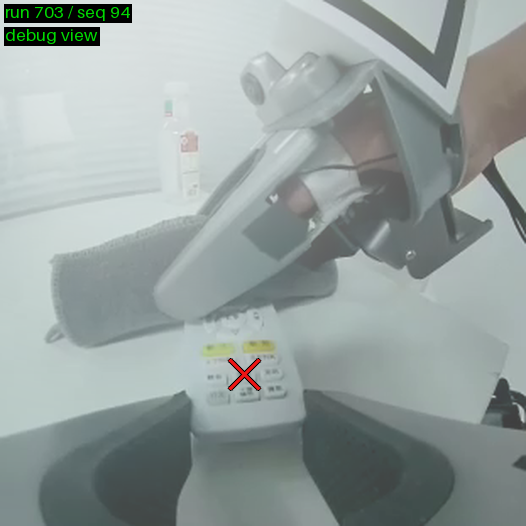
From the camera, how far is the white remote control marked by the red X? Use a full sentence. The distance from the camera to the white remote control marked by the red X is 10.1 cm.
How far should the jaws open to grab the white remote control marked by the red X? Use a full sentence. Side to side, the width of the white remote control marked by the red X is about 4.6 cm.
